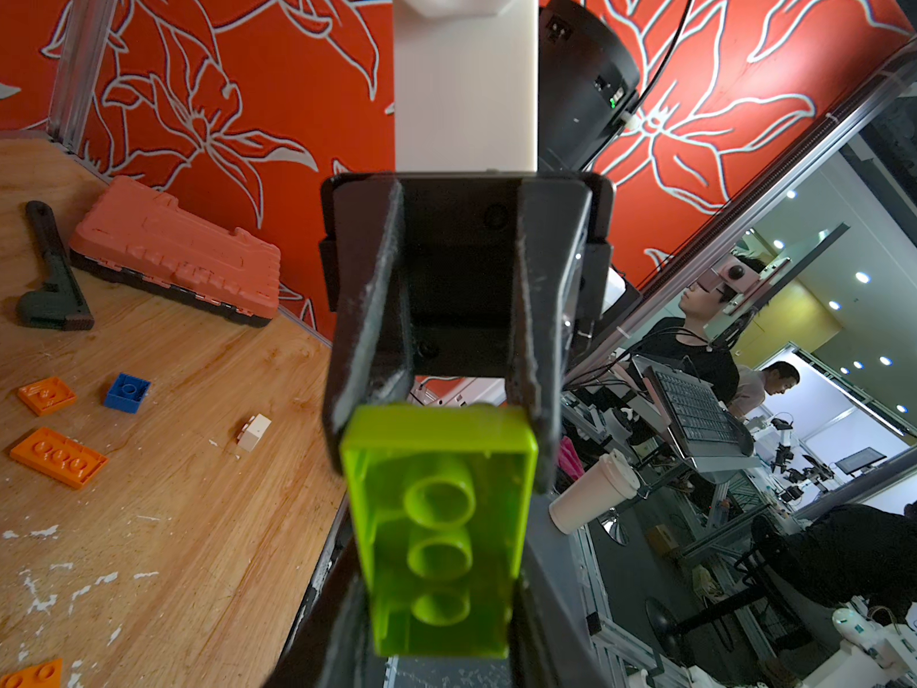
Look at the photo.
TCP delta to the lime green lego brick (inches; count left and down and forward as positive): -0.2, -1.1, -0.5
